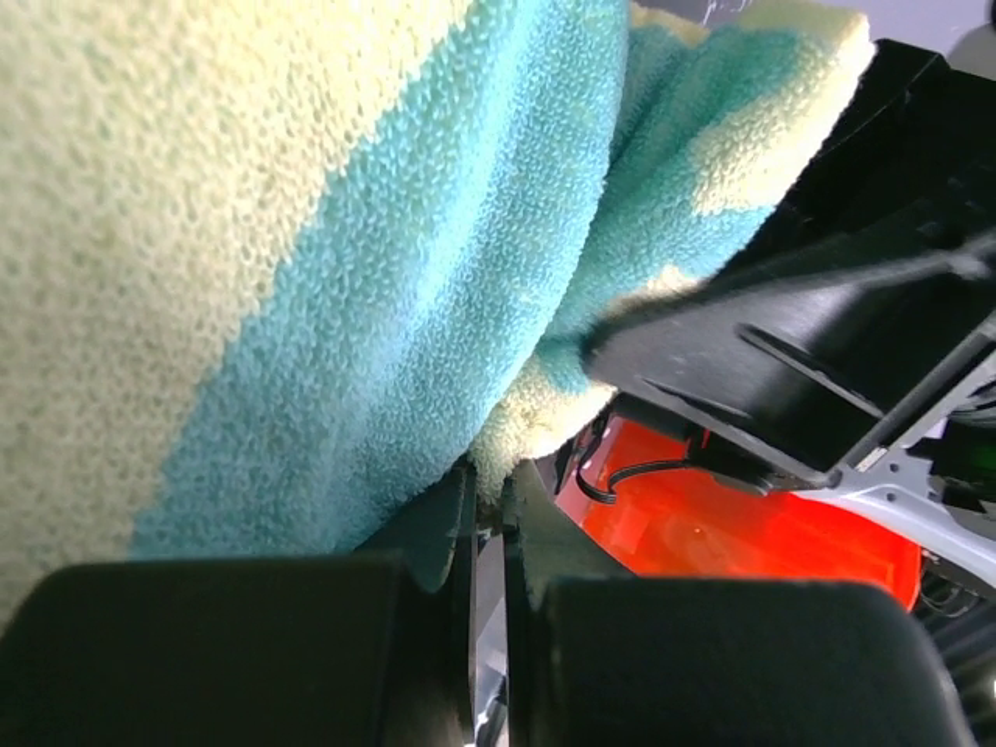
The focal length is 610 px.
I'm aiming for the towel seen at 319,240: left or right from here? Left.
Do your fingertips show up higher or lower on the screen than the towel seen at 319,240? Lower.
